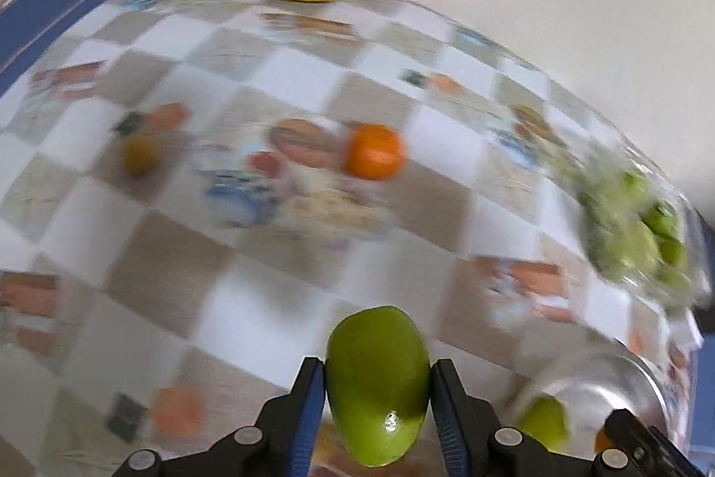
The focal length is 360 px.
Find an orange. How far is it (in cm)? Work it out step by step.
Position in the image: (378, 150)
Edges: (348, 148), (405, 156)
Span in the image = √((405 − 348)² + (156 − 148)²) = 58 px
Actual span ≈ 3.7 cm
Distance from the camera = focal length × actual span / span in the image = 360 × 3.7 / 58 = 23.0 cm
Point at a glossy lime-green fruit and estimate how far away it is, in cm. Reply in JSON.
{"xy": [378, 358], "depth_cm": 10.9}
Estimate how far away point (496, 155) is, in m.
0.295
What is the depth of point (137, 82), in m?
0.221
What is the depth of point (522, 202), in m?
0.286
